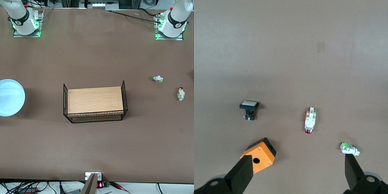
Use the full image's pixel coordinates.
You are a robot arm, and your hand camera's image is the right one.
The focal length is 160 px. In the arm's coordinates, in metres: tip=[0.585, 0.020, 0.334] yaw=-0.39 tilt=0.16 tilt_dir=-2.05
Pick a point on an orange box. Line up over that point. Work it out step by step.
Orange box: pixel (258, 154)
Spot straight below the gripper: (307, 91)
Gap right in the image: about -0.151 m
Gap up in the image: about -0.178 m
Image right, in the arm's axes = (cos(yaw), sin(yaw)) = (cos(-0.39), sin(-0.39)) = (0.925, -0.380)
Image up, in the arm's axes = (-sin(yaw), cos(yaw)) = (0.380, 0.925)
Move = gap right * image right + gap up * image up = -0.151 * (0.925, -0.380) + (-0.178) * (0.380, 0.925) = (-0.207, -0.107) m
Goal = tip + move = (0.585, 0.020) + (-0.207, -0.107) = (0.378, -0.087) m
Distance to move = sqrt((-0.207)^2 + (-0.107)^2) = 0.233 m
Lined up to begin with (within 0.02 m)? 0.233 >= 0.02, so no
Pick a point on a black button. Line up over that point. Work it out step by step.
Black button: pixel (250, 108)
Spot straight below the gripper: (307, 91)
Gap right in the image: about -0.176 m
Gap up in the image: about -0.041 m
Image right, in the arm's axes = (cos(yaw), sin(yaw)) = (cos(-0.39), sin(-0.39)) = (0.925, -0.380)
Image up, in the arm's axes = (-sin(yaw), cos(yaw)) = (0.380, 0.925)
Move = gap right * image right + gap up * image up = -0.176 * (0.925, -0.380) + (-0.041) * (0.380, 0.925) = (-0.178, 0.029) m
Goal = tip + move = (0.585, 0.020) + (-0.178, 0.029) = (0.407, 0.049) m
Distance to move = sqrt((-0.178)^2 + 0.029^2) = 0.180 m
Lined up to begin with (within 0.02 m)? 0.180 >= 0.02, so no
